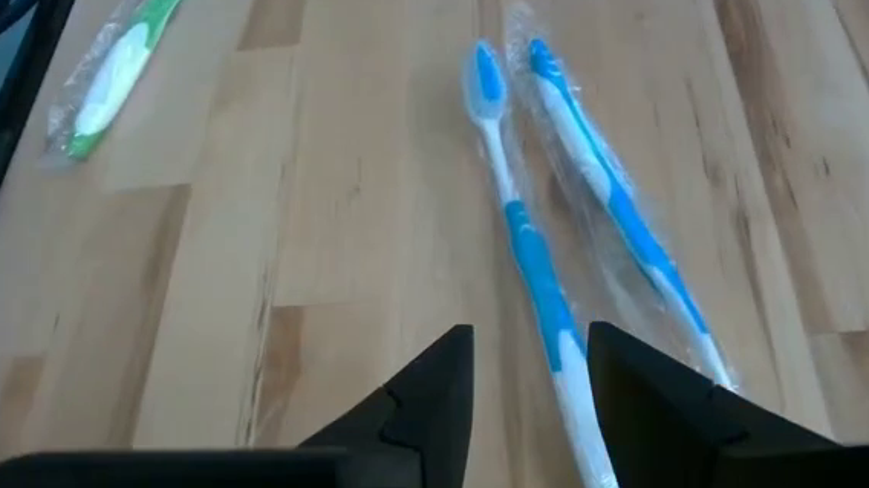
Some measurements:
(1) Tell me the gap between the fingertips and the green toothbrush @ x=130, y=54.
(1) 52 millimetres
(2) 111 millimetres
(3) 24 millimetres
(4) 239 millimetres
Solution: 4
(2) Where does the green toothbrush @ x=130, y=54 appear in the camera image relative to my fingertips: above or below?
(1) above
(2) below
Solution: 1
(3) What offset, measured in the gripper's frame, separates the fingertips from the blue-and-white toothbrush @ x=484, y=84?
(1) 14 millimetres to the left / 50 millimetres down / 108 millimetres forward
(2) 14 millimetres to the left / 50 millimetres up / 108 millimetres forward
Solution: 2
